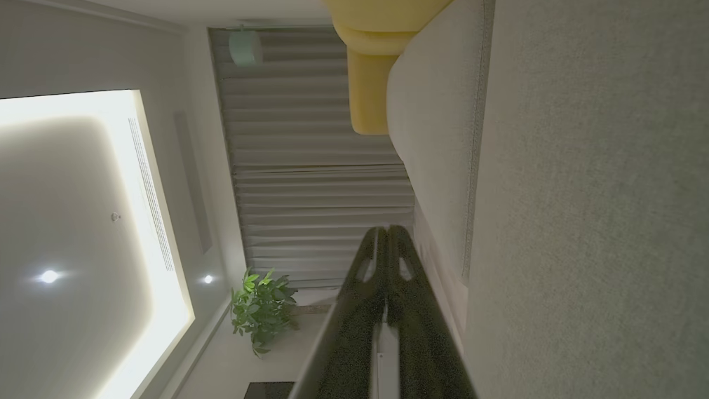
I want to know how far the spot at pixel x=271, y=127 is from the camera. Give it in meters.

3.80

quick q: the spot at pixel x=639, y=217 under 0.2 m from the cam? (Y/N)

Y

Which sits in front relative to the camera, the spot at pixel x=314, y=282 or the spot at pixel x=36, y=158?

spot at pixel x=36, y=158

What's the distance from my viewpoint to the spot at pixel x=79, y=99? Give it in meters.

2.38

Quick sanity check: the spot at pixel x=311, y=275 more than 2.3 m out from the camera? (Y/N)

Y

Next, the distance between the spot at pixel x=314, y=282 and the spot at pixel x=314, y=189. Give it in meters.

1.21

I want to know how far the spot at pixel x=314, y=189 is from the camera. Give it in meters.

3.98

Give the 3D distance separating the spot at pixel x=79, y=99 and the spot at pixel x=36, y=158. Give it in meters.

0.48

